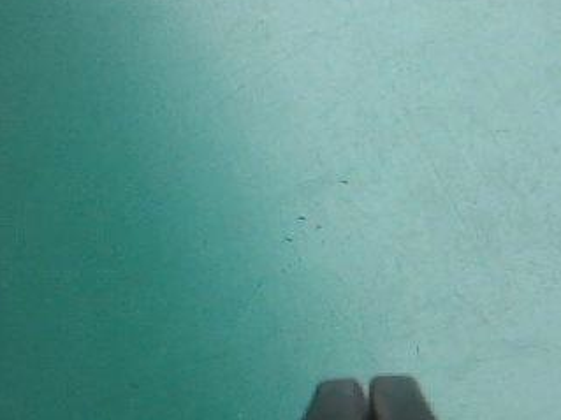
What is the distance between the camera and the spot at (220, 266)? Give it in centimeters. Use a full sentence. The camera sees the spot at (220, 266) at a depth of 44.8 cm.
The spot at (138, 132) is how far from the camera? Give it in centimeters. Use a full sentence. The spot at (138, 132) lies at roughly 49.1 cm from the camera.
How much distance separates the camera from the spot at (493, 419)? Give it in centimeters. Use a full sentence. The depth at the spot at (493, 419) is 39.1 cm.
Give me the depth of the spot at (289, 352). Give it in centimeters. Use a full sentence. Looking through the camera, the spot at (289, 352) is about 42.2 cm away.
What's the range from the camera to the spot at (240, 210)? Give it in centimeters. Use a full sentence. Seen from the camera, the spot at (240, 210) lies at a depth of 45.9 cm.
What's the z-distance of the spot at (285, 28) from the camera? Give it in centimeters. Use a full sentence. From the look of it, the spot at (285, 28) is 50.4 cm from the camera.
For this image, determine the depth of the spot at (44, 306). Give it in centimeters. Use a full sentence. The camera sees the spot at (44, 306) at a depth of 45.5 cm.
